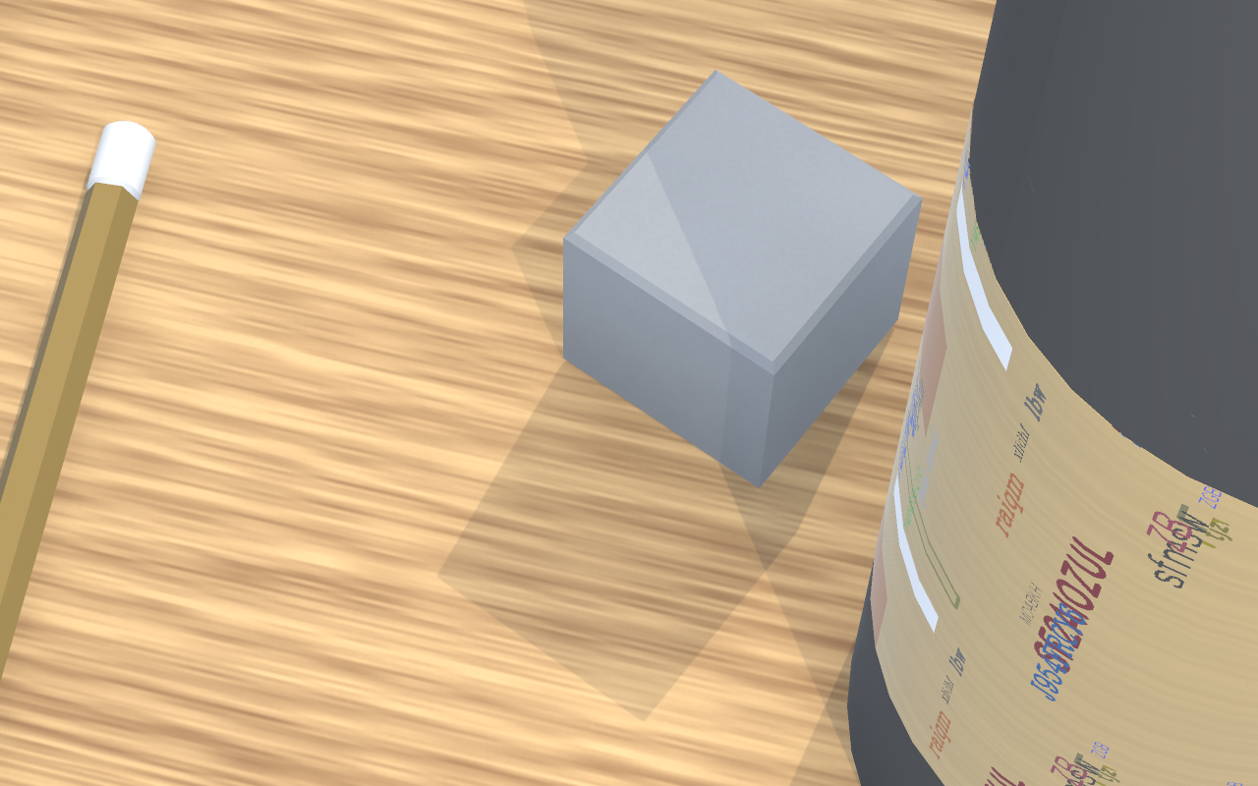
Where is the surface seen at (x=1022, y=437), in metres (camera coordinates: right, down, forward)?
(0.044, 0.005, 0.324)

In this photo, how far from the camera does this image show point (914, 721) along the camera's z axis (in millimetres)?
405

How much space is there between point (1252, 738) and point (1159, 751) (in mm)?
14

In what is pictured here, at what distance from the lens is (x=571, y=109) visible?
0.509 metres

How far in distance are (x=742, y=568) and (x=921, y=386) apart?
11.1cm

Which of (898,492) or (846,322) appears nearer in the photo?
(898,492)

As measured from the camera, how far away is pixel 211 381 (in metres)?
0.481

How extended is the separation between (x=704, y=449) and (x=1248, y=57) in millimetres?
236

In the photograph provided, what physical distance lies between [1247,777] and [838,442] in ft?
0.436

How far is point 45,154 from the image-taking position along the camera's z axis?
0.502 m

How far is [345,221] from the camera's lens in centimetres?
49.7

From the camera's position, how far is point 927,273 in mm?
494

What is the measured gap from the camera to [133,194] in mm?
492

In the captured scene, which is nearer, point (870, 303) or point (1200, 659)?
point (1200, 659)

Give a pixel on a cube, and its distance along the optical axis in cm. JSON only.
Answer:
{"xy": [736, 276], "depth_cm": 44.6}

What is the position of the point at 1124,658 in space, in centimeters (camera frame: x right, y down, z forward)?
(5.8, 3.1, 34.1)

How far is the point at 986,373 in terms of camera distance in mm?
326

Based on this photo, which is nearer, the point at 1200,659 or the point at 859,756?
the point at 1200,659
